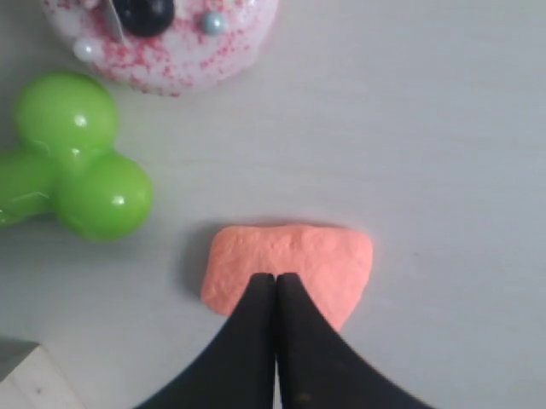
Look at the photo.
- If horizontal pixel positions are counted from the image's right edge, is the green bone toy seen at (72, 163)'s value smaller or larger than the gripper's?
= larger
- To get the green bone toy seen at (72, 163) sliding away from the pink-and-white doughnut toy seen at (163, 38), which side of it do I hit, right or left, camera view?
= right
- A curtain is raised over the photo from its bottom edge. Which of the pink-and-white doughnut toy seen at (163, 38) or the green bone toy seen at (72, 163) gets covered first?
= the green bone toy
